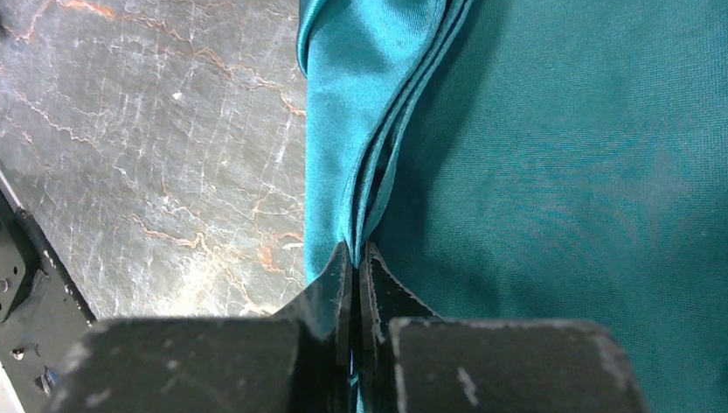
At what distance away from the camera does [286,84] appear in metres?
0.17

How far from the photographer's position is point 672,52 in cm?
11.1

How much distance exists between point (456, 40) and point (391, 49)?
25mm

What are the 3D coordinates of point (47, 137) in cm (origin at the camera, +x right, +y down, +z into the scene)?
(-22.9, -5.0, 27.0)

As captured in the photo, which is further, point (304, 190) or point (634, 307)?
point (304, 190)

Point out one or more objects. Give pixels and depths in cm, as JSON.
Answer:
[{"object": "napkin", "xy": [561, 171], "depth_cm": 12.4}]

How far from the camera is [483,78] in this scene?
0.13 m

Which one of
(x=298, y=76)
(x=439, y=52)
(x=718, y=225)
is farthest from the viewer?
(x=298, y=76)

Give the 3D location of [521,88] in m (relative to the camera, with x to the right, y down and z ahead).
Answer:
(0.054, -0.040, 0.129)

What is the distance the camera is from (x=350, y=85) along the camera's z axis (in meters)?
0.15

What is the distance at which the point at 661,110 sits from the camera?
11.2 cm

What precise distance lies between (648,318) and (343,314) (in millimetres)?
98

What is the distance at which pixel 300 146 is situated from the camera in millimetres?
173

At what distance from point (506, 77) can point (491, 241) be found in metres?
0.06

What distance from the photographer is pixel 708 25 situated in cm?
10.8

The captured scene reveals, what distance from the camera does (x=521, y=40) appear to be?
12.8cm

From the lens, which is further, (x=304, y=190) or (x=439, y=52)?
(x=304, y=190)

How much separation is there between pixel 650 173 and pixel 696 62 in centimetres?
3.3
